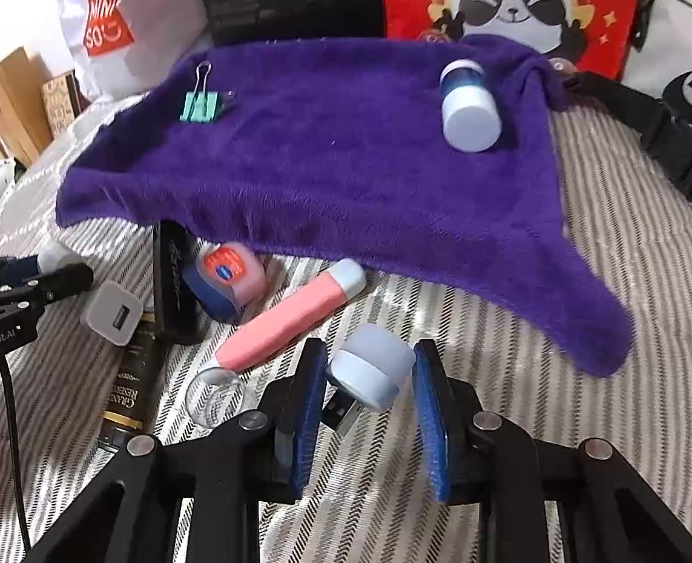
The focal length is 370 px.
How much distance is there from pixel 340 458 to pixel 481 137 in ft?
0.629

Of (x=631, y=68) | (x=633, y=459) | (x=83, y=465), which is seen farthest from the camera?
(x=631, y=68)

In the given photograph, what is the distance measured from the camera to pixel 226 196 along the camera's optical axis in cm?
17.3

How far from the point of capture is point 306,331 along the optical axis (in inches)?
6.58

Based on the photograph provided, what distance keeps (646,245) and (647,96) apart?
0.163 metres

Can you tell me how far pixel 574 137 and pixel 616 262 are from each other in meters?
0.120

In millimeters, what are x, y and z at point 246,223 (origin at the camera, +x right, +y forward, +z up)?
(-51, 183, 29)

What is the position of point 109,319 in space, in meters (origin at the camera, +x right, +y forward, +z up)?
(-0.116, 0.155, -0.020)

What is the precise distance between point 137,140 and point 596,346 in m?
0.351

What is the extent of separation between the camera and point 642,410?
4.64 inches

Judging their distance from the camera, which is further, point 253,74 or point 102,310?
point 253,74

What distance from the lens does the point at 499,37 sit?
0.766ft

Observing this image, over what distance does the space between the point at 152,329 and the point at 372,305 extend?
110 millimetres

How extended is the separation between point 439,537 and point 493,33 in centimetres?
34.5

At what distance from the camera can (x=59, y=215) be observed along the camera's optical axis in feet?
0.800

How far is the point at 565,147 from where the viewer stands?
0.721 feet

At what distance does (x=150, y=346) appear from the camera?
163mm

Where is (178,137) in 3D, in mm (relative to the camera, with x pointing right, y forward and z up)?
(-146, 279, 119)

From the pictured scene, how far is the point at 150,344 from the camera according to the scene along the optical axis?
0.163 meters

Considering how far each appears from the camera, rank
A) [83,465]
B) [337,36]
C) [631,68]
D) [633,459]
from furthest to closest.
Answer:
[337,36] > [631,68] > [83,465] > [633,459]

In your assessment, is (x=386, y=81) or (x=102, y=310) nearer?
(x=102, y=310)

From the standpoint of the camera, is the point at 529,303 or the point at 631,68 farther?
the point at 631,68

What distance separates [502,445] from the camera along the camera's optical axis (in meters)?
0.067
